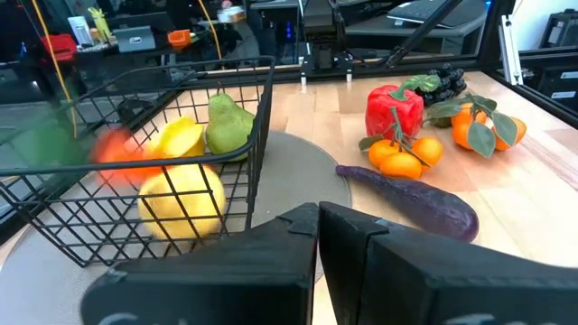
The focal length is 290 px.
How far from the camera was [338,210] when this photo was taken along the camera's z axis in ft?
0.279

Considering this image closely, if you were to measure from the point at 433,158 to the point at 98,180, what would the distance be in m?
0.448

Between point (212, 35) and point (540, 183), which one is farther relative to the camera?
point (212, 35)

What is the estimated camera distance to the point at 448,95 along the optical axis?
1.701ft

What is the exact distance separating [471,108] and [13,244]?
0.593 meters

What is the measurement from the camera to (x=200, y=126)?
0.391 meters

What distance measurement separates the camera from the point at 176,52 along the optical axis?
2007 mm

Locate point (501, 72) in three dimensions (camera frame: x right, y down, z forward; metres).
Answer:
(0.468, -0.204, 0.643)

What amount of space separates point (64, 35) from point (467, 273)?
3.052 m

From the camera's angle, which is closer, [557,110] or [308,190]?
[308,190]

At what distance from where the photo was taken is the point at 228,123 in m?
0.388

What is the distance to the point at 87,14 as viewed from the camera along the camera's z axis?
246.9 cm

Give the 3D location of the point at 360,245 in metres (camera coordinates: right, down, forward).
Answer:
(0.016, 0.018, 0.066)

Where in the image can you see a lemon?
[181,200]

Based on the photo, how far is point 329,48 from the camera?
0.684 metres

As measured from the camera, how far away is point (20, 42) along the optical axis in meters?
2.202

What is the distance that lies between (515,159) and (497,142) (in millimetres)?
30

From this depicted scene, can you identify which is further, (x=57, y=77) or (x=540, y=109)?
(x=57, y=77)
